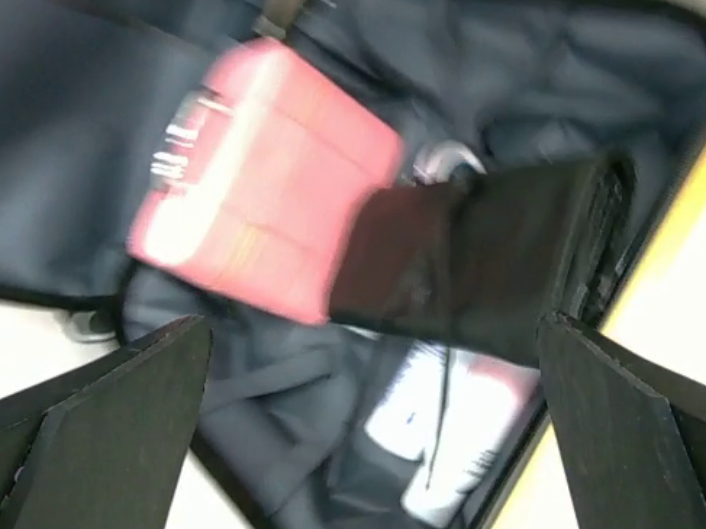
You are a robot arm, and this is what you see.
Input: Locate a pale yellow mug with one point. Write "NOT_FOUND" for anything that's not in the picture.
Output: NOT_FOUND
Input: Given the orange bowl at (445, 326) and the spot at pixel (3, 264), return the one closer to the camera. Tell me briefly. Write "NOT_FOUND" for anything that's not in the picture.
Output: NOT_FOUND
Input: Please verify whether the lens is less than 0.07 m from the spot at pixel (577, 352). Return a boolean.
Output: false
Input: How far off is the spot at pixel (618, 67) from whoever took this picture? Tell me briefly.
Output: The camera is 0.372 m from the spot at pixel (618, 67).
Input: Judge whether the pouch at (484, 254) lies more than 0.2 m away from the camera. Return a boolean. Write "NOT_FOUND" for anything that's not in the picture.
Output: true
